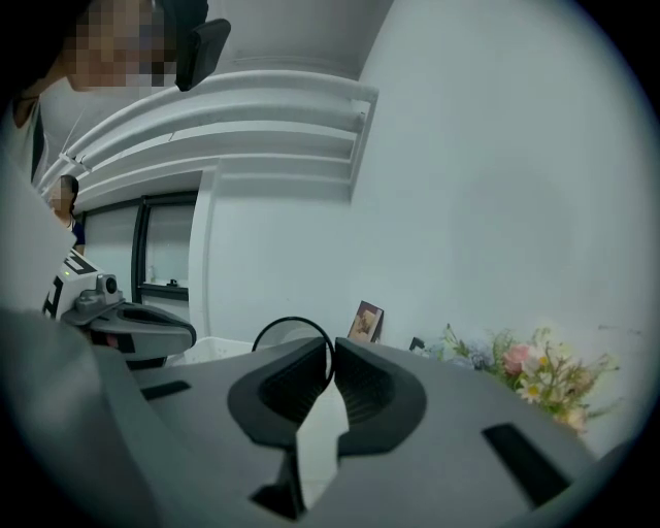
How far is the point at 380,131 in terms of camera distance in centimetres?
60.8

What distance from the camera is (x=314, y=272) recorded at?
0.980m

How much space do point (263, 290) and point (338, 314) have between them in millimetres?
505

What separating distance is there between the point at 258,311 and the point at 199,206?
0.769 m

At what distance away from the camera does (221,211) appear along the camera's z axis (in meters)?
0.857

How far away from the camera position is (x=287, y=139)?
0.926 metres

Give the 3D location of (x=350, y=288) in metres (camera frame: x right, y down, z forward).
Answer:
(0.119, 0.189, 0.966)

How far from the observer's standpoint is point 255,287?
2.914ft

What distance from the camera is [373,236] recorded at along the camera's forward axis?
687mm

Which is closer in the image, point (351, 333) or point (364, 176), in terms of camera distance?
point (351, 333)

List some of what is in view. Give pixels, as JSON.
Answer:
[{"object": "dark ring", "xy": [292, 340]}]

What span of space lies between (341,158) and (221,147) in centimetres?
90.0

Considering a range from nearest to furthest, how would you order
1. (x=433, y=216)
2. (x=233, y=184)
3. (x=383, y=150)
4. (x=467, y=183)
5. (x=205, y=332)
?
(x=467, y=183)
(x=433, y=216)
(x=383, y=150)
(x=205, y=332)
(x=233, y=184)

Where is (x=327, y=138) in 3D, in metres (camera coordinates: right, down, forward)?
(-0.028, -0.865, 0.966)

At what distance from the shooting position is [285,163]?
0.978 meters

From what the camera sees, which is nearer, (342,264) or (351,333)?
(351,333)

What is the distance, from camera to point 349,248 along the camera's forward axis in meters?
1.016

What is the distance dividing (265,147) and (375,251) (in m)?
1.058
